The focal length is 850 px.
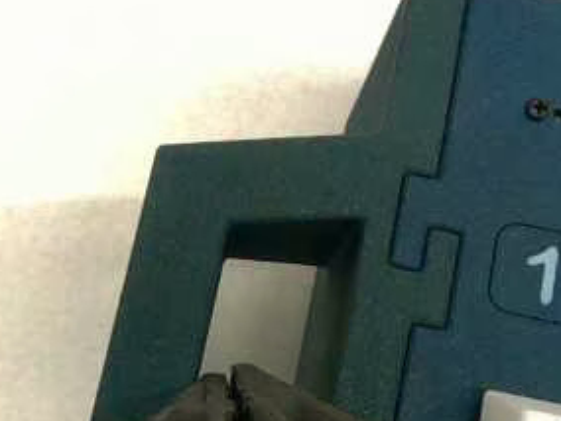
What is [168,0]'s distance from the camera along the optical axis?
0.237m

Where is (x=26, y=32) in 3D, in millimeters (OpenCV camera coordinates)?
(-70, -49, 231)

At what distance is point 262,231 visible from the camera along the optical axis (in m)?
0.144

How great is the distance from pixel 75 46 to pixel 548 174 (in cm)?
13.6

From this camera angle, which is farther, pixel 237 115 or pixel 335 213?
pixel 237 115

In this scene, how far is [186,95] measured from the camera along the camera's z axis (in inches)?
9.10

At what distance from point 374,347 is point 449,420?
16 mm

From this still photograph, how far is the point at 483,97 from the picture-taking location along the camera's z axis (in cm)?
15.0

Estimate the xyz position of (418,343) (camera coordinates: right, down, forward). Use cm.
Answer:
(2.1, 2.1, 13.8)

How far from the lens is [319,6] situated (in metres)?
0.241

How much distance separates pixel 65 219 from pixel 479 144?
4.54 inches

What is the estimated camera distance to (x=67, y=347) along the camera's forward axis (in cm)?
21.2

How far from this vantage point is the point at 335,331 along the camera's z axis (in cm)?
14.6

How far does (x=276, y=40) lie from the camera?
0.780 feet

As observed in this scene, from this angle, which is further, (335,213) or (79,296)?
(79,296)

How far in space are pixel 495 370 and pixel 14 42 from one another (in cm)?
15.8

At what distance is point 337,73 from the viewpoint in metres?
0.237

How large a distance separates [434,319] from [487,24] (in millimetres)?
52

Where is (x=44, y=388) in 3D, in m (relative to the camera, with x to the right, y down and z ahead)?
(-0.060, 0.045, 0.209)

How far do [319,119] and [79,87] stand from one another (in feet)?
0.215

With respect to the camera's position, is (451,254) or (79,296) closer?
(451,254)
